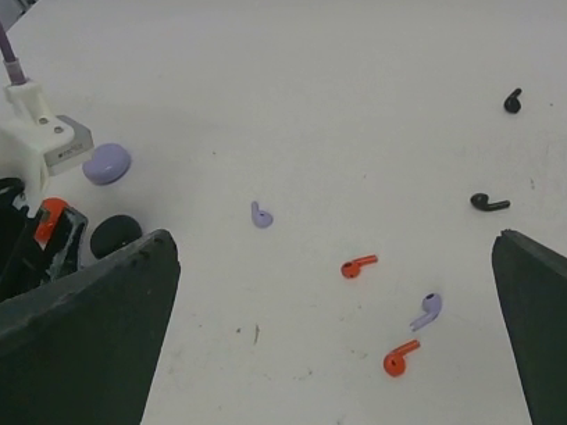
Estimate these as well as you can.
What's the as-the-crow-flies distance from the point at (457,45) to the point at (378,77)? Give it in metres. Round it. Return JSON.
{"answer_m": 0.10}
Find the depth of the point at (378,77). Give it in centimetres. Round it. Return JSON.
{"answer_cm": 58}
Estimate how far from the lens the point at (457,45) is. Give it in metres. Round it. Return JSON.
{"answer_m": 0.57}
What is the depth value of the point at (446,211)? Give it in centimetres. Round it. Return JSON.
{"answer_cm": 46}
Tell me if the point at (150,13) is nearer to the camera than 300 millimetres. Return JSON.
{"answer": false}
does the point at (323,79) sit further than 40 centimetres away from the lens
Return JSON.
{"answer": true}
